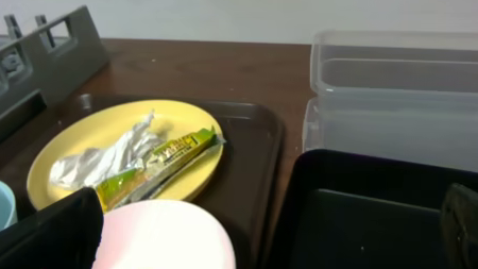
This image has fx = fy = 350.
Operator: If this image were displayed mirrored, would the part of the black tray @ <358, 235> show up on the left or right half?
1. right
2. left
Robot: 2.
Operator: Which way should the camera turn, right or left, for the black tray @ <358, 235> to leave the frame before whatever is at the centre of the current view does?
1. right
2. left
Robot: 2.
